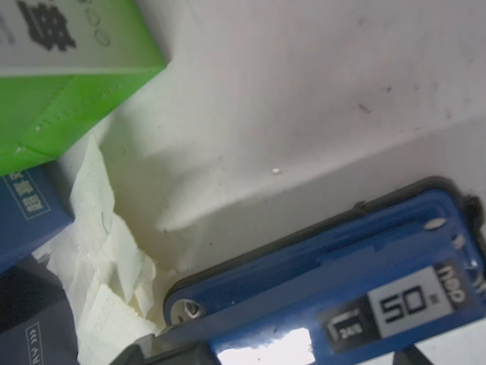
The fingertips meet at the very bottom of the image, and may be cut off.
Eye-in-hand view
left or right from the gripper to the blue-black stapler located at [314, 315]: Right
